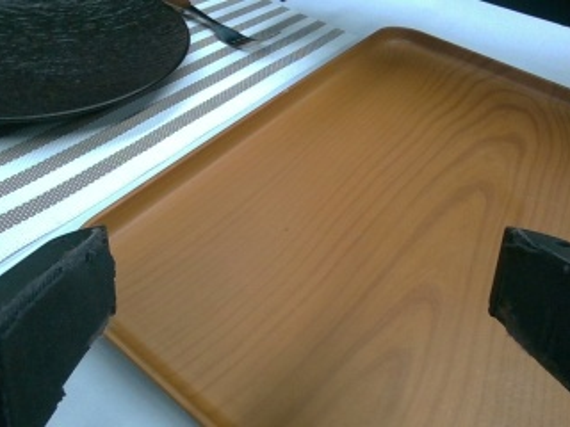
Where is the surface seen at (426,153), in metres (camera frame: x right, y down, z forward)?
(0.095, -0.040, 0.264)

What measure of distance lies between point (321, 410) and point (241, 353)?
38 mm

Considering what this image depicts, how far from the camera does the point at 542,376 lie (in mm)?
170

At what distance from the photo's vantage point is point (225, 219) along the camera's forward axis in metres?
0.202

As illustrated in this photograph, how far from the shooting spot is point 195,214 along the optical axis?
201mm

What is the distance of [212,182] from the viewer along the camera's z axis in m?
0.218

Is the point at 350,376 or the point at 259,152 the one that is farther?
the point at 259,152

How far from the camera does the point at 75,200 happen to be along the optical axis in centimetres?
19.9

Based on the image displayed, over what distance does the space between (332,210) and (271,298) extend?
0.216ft

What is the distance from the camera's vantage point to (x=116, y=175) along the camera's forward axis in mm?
215

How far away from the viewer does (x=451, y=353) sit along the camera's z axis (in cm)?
17.1

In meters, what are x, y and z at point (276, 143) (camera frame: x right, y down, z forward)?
(-0.005, -0.045, 0.249)

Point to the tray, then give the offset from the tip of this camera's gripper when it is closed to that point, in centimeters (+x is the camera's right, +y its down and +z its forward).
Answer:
(389, 223), offset (5.3, -0.2, 10.3)

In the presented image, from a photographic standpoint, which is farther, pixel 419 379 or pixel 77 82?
pixel 77 82

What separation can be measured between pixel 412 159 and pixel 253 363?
0.561ft

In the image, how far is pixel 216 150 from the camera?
0.230 meters

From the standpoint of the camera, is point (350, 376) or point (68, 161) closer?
point (350, 376)

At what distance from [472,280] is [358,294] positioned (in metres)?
0.062
